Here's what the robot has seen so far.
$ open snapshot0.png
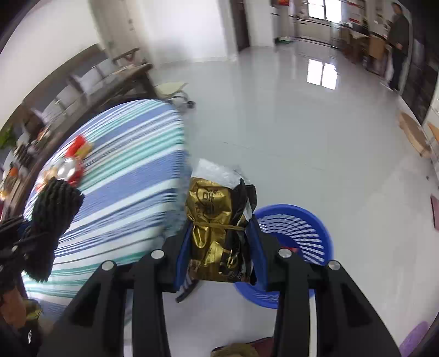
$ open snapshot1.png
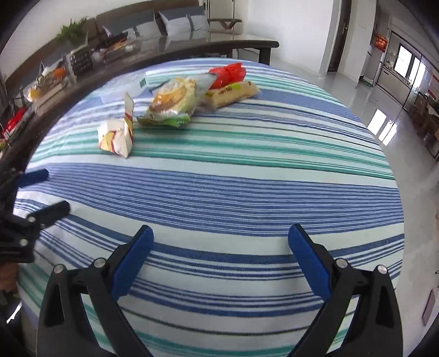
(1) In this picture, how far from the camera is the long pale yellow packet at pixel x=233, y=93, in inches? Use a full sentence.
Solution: The z-distance from the camera to the long pale yellow packet at pixel x=233, y=93 is 8.3 in.
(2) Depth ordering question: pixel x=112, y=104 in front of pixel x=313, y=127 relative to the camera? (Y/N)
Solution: N
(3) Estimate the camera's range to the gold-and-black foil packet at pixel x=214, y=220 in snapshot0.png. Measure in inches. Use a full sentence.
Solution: The distance from the camera to the gold-and-black foil packet at pixel x=214, y=220 in snapshot0.png is 3.9 in.
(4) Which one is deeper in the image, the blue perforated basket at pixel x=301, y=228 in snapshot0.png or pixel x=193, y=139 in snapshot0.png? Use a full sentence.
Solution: Between pixel x=193, y=139 in snapshot0.png and the blue perforated basket at pixel x=301, y=228 in snapshot0.png, the object deeper in the scene is pixel x=193, y=139 in snapshot0.png.
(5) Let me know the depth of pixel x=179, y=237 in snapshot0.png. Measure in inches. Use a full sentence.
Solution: Seen from the camera, pixel x=179, y=237 in snapshot0.png lies at a depth of 3.4 in.
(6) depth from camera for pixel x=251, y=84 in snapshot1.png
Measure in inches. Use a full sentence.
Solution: Relative to the camera, pixel x=251, y=84 in snapshot1.png sits at a depth of 8.6 in.
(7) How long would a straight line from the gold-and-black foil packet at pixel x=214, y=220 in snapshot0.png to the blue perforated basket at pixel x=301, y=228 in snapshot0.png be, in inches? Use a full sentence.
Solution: The Euclidean distance from the gold-and-black foil packet at pixel x=214, y=220 in snapshot0.png to the blue perforated basket at pixel x=301, y=228 in snapshot0.png measures 16.7 in.
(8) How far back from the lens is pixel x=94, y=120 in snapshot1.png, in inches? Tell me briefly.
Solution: The camera depth at pixel x=94, y=120 in snapshot1.png is 8.5 in.
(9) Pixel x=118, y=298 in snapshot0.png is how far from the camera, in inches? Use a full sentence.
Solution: The camera is separated from pixel x=118, y=298 in snapshot0.png by 1.9 in.
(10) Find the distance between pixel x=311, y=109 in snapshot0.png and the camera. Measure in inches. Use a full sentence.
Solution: From the lens, pixel x=311, y=109 in snapshot0.png is about 41.7 in away.
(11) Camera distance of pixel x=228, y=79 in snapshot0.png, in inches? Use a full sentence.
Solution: The camera sees pixel x=228, y=79 in snapshot0.png at a depth of 60.6 in.
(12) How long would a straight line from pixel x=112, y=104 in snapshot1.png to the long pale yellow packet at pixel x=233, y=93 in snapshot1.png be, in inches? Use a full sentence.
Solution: The estimated distance from the long pale yellow packet at pixel x=233, y=93 in snapshot1.png to pixel x=112, y=104 in snapshot1.png is 8.6 in.
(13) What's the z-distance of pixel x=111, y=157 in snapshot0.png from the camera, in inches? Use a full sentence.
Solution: From the lens, pixel x=111, y=157 in snapshot0.png is about 11.5 in away.
